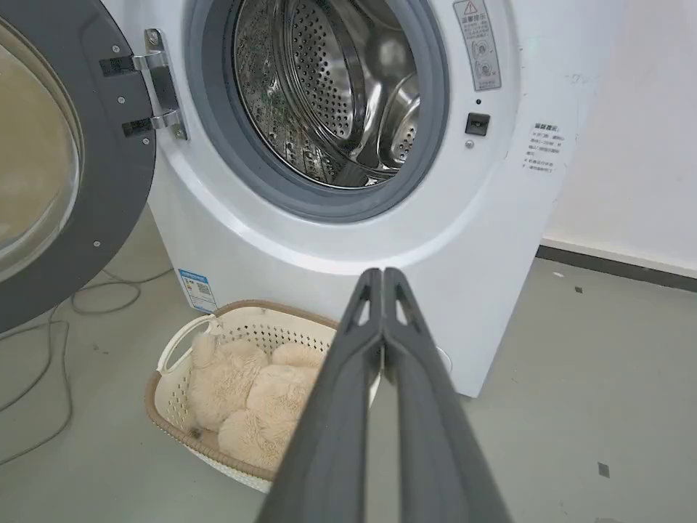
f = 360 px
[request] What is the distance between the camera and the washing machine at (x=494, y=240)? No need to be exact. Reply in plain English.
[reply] I'd estimate 41 cm.
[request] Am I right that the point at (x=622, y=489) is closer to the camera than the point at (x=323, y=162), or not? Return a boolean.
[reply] True
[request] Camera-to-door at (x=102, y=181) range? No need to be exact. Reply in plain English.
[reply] Close to 46 cm.
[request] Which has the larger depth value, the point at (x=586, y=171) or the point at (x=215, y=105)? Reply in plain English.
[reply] I'd go with the point at (x=586, y=171).
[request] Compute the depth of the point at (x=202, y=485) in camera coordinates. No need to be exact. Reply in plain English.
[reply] Somewhere near 54 cm.
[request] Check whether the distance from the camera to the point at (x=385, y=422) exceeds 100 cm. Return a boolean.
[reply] False
